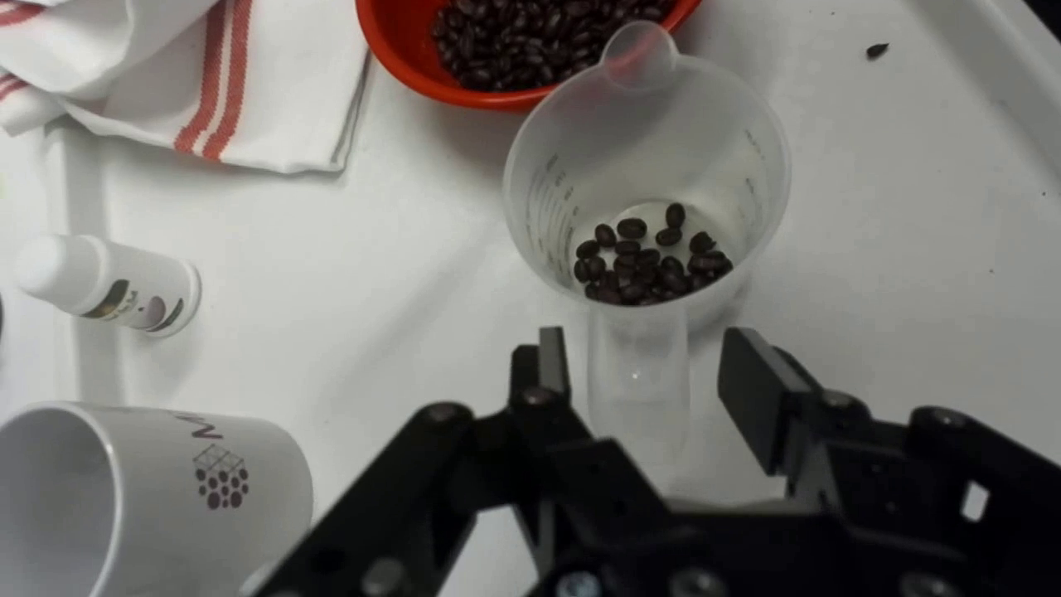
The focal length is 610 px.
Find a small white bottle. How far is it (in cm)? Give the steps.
Position in the image: (138, 287)
Edges: (97, 320), (118, 243)
Size in the image = sqrt((118 - 97)^2 + (320 - 243)^2) = 80 px
Real size ≈ 3.7 cm
Distance from the camera = focal length * real size / size in the image = 610 * 3.7 / 80 = 28.2 cm
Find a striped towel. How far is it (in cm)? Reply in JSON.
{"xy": [266, 109], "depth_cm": 33.0}
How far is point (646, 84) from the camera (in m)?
0.200
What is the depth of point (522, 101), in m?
0.232
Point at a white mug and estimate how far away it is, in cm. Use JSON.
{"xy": [225, 472], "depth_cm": 22.7}
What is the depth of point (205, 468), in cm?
21.8
